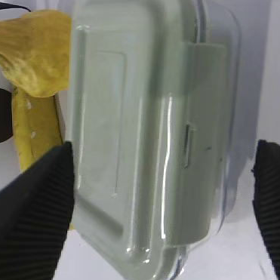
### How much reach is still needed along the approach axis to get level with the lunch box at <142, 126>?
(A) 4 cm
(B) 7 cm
(A) 4 cm

